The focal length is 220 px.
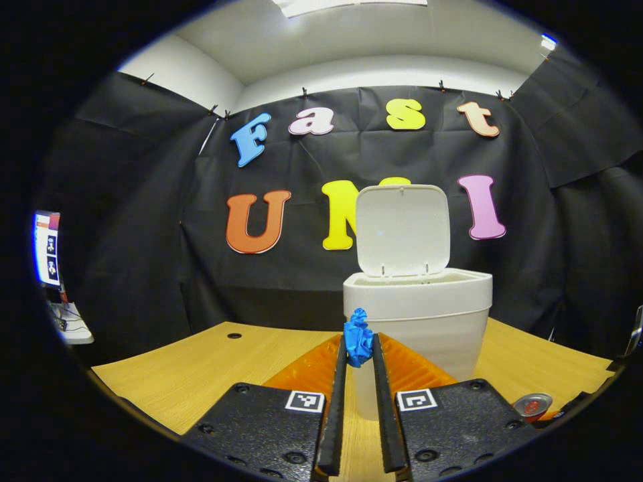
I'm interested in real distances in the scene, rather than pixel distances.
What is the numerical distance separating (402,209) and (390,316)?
253 mm

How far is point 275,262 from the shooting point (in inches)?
31.07

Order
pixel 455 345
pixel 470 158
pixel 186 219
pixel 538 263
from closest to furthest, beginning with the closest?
pixel 455 345 → pixel 538 263 → pixel 470 158 → pixel 186 219

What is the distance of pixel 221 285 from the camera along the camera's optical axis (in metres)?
0.811

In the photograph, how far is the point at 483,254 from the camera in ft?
2.038

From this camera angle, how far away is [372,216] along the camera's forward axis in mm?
396

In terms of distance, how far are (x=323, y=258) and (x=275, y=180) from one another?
1.416ft

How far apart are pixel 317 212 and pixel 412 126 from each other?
62.8cm

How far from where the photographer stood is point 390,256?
38.9 cm

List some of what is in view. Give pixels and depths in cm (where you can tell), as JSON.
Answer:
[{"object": "blue crumpled paper", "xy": [357, 331], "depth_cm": 14.0}, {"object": "can", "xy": [531, 405]}, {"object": "white bin", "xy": [417, 314], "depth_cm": 19.1}, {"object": "monitor", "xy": [47, 248]}]

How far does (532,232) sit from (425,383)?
0.861 m

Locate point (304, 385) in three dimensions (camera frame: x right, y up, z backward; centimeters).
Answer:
(-1.2, -7.5, -7.7)

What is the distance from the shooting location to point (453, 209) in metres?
0.695

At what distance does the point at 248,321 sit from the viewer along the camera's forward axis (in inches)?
30.72

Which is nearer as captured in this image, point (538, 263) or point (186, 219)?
point (538, 263)

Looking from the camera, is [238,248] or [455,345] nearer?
[455,345]

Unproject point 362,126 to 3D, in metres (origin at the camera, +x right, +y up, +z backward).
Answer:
(0.160, 0.588, -0.826)

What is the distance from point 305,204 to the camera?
2.695ft
